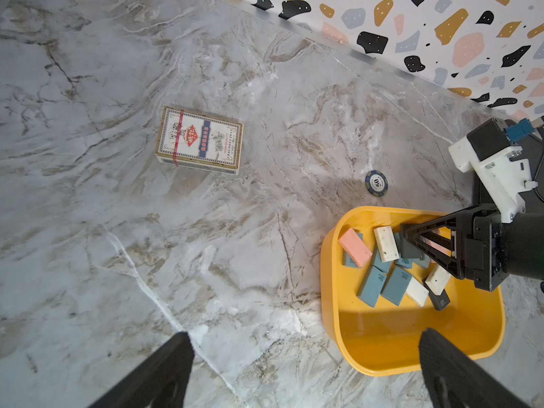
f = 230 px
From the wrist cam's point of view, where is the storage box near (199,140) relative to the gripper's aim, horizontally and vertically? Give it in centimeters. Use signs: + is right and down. [-12.4, -3.7]
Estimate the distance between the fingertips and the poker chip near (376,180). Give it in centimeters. 29.9
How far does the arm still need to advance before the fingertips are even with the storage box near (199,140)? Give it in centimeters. 21.0
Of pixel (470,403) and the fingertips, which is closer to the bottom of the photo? pixel (470,403)
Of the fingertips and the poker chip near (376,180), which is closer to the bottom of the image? the fingertips
